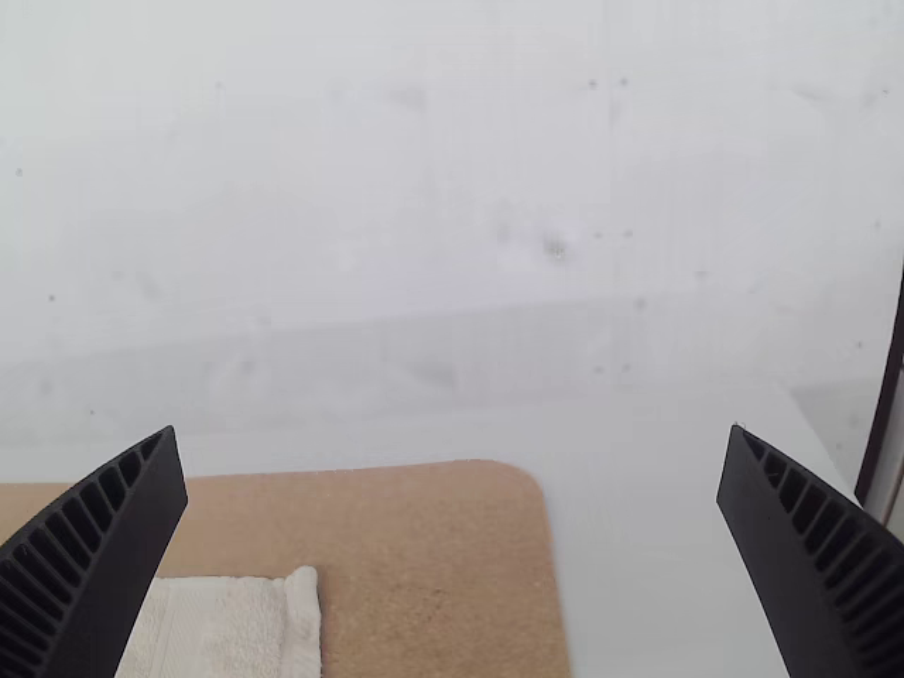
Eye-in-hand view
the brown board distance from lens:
0.384 meters.
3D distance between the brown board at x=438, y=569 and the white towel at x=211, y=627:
0.122 meters.
